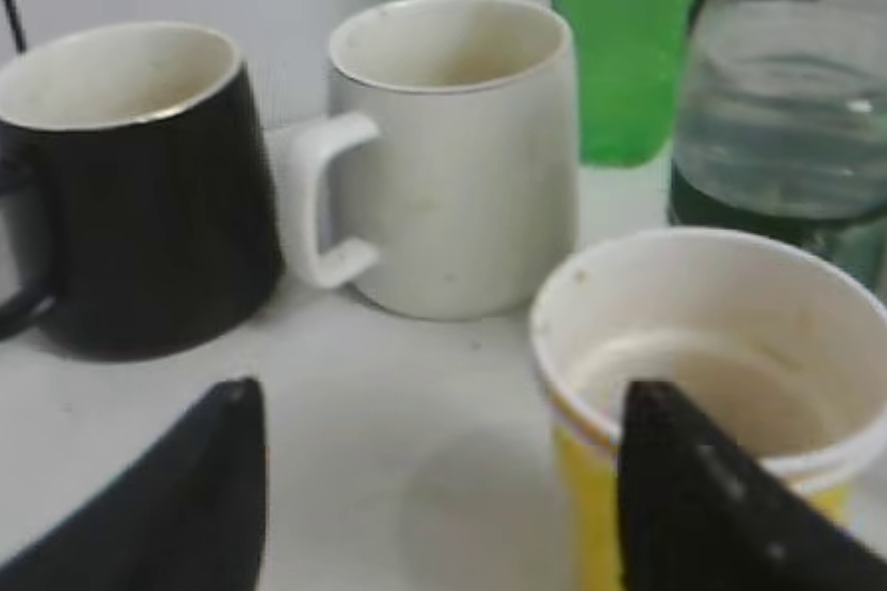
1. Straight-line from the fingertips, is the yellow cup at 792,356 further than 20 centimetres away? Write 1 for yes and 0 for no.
0
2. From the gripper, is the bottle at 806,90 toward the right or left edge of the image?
right
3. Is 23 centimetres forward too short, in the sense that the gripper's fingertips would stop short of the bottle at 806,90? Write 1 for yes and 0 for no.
0
